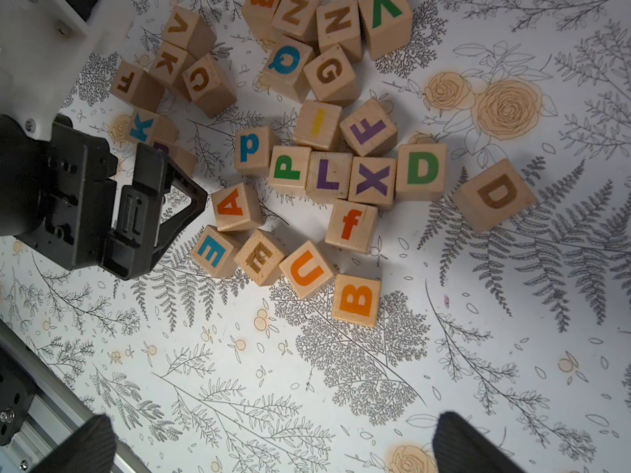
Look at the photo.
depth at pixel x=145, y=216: 17.1 centimetres
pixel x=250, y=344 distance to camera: 26.4 centimetres
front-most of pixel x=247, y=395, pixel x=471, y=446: Pixel x=471, y=446
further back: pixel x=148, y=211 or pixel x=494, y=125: Pixel x=494, y=125
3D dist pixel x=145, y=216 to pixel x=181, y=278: 12.2 centimetres
